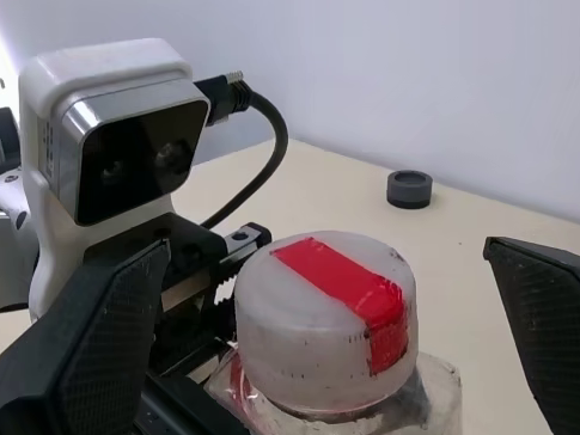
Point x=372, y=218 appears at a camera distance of 25 in.
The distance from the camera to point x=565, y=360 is 3 in.
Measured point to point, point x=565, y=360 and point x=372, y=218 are 22 in apart.
